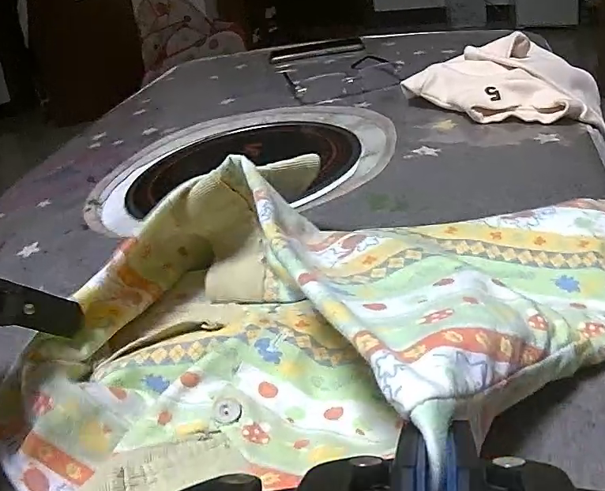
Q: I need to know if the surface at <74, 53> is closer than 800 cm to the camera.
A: yes
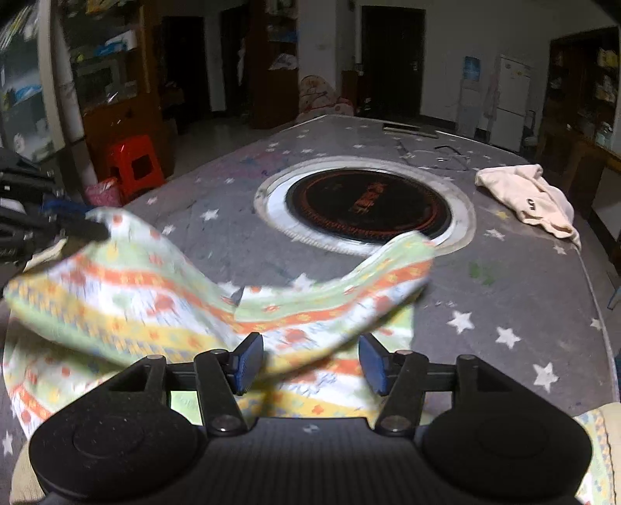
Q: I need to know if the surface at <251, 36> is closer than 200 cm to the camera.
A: no
